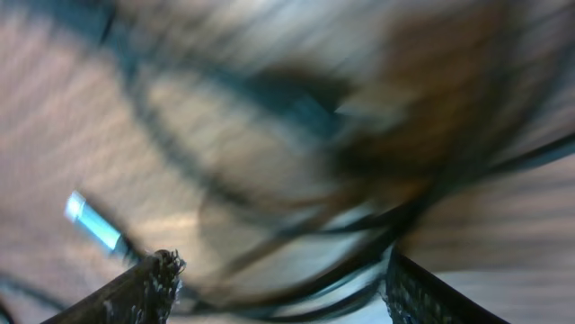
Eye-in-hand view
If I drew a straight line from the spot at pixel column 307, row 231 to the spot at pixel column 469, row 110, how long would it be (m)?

0.060

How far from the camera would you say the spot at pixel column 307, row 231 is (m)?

0.101

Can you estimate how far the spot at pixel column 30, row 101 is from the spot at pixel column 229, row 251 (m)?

0.099

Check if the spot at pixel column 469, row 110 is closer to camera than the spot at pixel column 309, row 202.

yes

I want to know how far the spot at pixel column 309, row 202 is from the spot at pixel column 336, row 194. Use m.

0.010

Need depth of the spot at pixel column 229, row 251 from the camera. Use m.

0.115

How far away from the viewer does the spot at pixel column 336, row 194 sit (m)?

0.092

